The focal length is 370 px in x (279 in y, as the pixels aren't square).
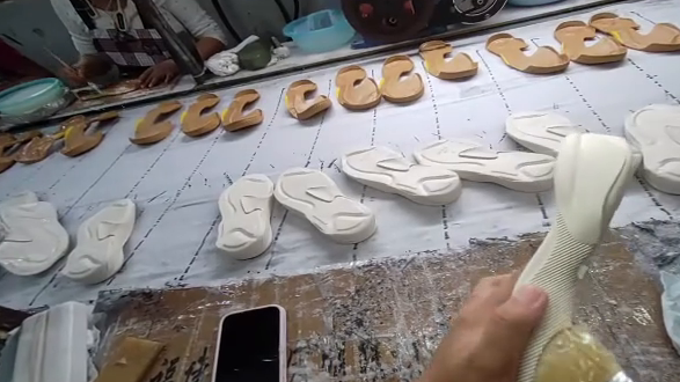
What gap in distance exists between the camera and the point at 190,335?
450 mm

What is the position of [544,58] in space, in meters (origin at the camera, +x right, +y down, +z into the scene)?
(0.444, -0.378, 0.782)

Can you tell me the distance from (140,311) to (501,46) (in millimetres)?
999

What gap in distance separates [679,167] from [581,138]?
0.392 m

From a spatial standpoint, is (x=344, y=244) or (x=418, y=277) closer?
(x=418, y=277)

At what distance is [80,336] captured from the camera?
486 mm

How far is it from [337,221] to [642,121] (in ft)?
1.671

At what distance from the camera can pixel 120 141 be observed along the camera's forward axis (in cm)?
105.8

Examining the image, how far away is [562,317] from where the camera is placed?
6.11 inches

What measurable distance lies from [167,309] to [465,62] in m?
0.873

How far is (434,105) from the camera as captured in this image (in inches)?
30.13

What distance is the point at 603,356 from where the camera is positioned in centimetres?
13.5

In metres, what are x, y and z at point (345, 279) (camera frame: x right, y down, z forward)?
(0.008, 0.142, 0.435)

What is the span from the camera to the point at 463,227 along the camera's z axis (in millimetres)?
489

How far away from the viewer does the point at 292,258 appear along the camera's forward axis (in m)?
0.531

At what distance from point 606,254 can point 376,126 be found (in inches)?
20.70

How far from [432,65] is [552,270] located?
0.867 m

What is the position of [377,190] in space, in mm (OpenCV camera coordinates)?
(62, 1, 593)

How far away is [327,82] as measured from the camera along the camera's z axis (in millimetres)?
995
